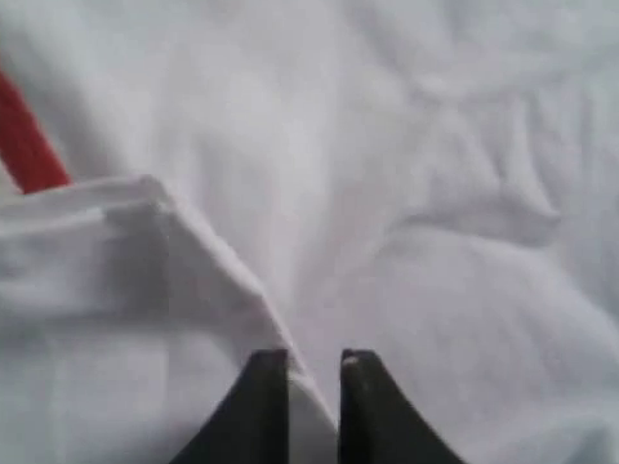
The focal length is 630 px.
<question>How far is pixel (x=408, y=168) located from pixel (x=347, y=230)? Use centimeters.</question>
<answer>2.5 cm</answer>
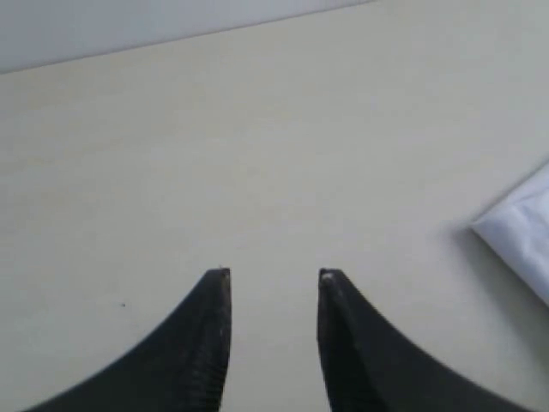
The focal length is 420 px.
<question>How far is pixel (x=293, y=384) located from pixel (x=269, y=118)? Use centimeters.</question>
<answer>20.9 cm</answer>
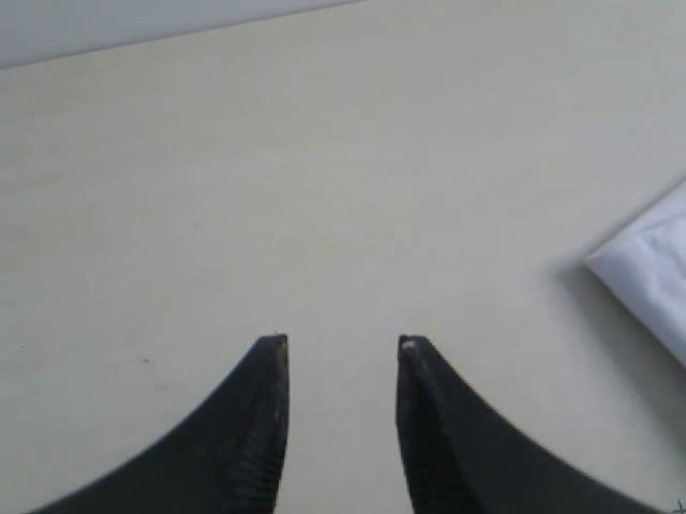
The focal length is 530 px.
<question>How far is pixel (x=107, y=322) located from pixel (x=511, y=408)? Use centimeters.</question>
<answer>22.0 cm</answer>
